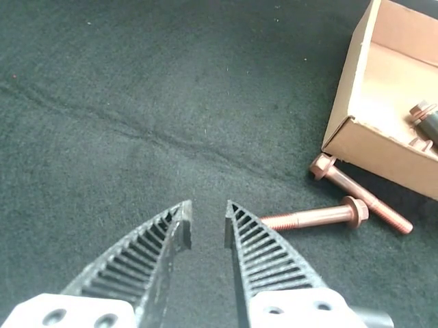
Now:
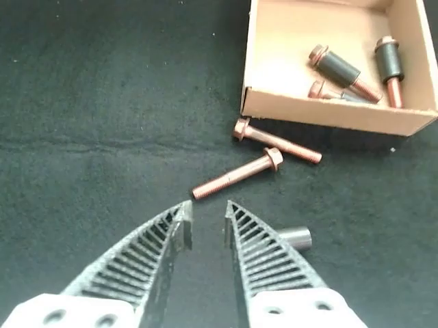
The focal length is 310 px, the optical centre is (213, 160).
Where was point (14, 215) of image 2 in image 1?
[27, 184]
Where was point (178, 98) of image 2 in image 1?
[253, 112]
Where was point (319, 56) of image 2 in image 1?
[424, 113]
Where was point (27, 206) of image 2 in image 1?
[47, 177]
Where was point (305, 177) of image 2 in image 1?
[387, 247]
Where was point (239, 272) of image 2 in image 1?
on the gripper
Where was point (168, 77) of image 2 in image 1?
[247, 87]
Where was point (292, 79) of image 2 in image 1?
[389, 129]
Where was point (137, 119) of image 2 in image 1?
[202, 120]
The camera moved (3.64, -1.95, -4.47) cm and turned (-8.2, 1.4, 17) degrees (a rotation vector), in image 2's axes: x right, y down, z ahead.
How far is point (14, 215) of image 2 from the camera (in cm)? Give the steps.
Match in image 1: (27, 184)
Lens distortion: small
Corrected for the turn = (27, 184) rotated by (8.2, -1.4, -17) degrees = (28, 195)
Disparity in y = 195 - 215 = -20 px
Pixels from centre = 195 - 160 = 35 px
Depth = (focal length * move down - pixels from centre * move ahead) / disparity = (310 * (-1.95) - 35 * (-4.47)) / (-20) = (-604.5 - (-156.45)) / (-20) = -448.05 / (-20) = 22.4 cm
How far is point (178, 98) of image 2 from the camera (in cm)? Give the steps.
Match in image 1: (253, 112)
Lens distortion: small
Corrected for the turn = (253, 112) rotated by (8.2, -1.4, -17) degrees = (224, 57)
Disparity in x = 224 - 178 = 46 px
Pixels from centre = 224 - 213 = 11 px
Depth = (focal length * move right - pixels from centre * move ahead) / disparity = (310 * 3.64 - 11 * (-4.47)) / 46 = (1128.4 - (-49.17)) / 46 = 1177.57 / 46 = 25.6 cm
